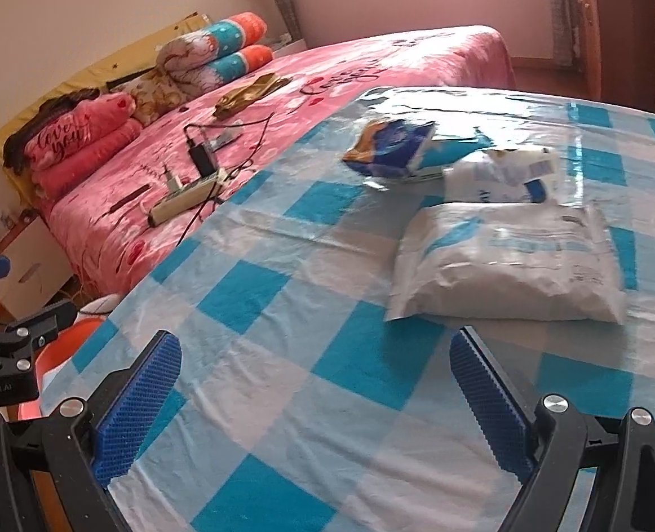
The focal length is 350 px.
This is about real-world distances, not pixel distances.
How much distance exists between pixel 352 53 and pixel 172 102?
111.1 cm

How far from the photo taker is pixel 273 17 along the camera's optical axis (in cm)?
252.7

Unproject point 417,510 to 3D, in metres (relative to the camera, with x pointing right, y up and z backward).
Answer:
(0.039, -0.105, -0.118)

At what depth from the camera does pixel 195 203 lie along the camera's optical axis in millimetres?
618

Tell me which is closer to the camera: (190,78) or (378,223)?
(378,223)

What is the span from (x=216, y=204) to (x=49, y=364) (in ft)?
1.323

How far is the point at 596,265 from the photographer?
0.150m

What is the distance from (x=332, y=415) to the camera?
163 millimetres

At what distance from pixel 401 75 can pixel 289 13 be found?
2.470m

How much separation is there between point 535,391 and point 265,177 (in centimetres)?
32.8

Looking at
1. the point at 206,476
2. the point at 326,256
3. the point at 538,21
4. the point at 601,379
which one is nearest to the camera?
the point at 601,379

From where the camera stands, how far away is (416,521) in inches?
4.49

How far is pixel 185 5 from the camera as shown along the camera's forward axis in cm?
197.7

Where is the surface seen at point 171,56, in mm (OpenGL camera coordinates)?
(-962, 1271, -1685)

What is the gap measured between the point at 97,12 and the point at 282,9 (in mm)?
1633

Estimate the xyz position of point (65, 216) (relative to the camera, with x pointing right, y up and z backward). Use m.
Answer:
(-1.028, 0.171, -1.070)

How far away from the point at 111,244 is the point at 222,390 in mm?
640

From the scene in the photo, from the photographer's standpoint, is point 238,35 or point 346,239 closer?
point 346,239

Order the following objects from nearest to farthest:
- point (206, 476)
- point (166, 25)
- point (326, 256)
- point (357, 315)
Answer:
point (206, 476), point (357, 315), point (326, 256), point (166, 25)

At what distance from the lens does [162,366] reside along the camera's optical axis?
9.6cm

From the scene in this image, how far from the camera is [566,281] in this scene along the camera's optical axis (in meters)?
0.148

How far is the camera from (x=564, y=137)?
262 millimetres

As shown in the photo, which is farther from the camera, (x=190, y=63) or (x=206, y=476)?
(x=190, y=63)
